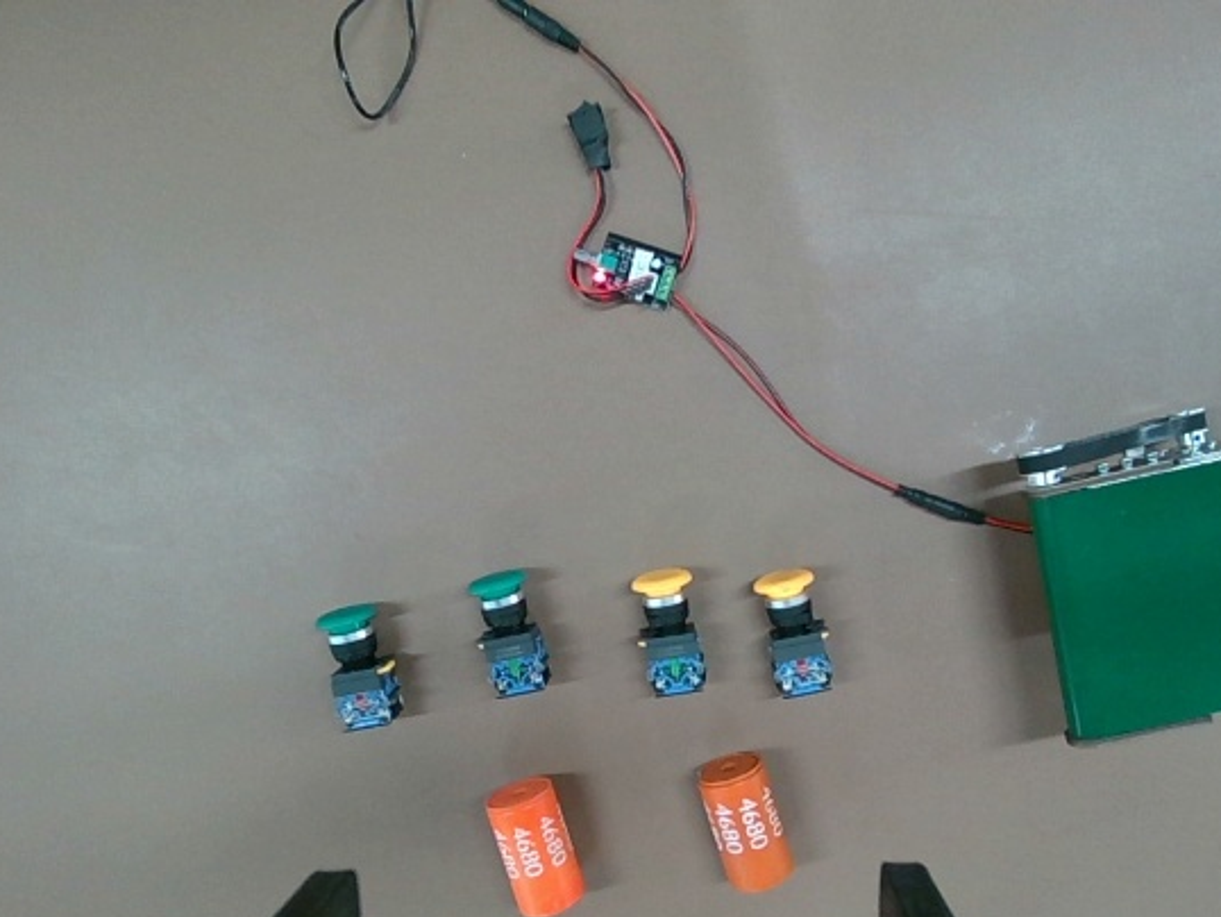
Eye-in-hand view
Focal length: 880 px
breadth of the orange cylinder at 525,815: 4.5 cm.
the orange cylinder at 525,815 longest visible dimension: 8.8 cm.
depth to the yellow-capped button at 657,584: 55.4 cm.
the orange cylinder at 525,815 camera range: 56.6 cm.
